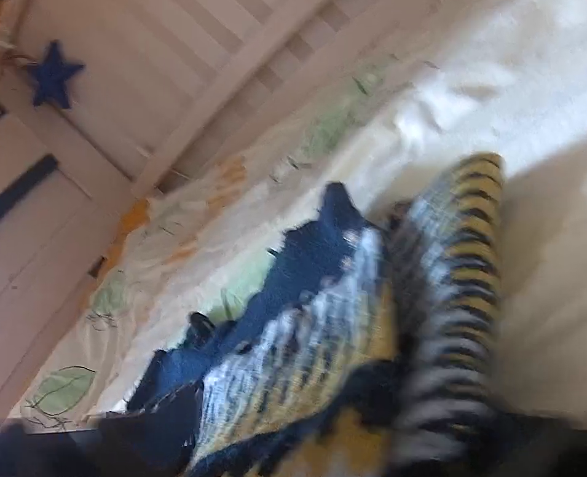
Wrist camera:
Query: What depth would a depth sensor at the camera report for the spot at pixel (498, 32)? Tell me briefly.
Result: Close to 30.2 cm.
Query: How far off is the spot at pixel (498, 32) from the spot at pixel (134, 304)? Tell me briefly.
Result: Roughly 81.5 cm.
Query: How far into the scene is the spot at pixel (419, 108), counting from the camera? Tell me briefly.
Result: Maybe 33.6 cm.
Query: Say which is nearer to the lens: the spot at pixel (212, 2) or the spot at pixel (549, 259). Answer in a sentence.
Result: The spot at pixel (549, 259) is nearer.
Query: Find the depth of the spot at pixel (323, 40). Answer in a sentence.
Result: Its depth is about 101.1 cm.
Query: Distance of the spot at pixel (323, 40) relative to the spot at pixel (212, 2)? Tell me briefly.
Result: roughly 30.2 cm
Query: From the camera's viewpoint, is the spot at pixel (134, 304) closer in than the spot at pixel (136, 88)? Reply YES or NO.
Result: YES
